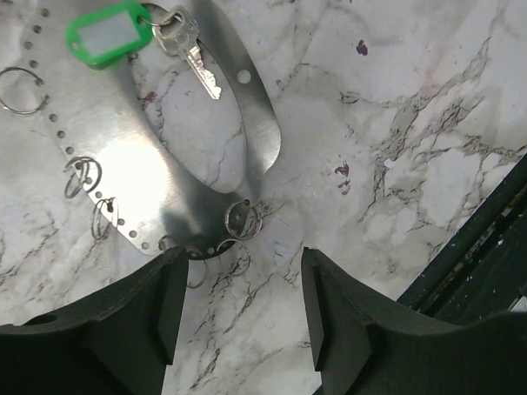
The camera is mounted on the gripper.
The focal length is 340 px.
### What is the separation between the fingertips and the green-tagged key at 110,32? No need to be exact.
It's 0.14 metres.

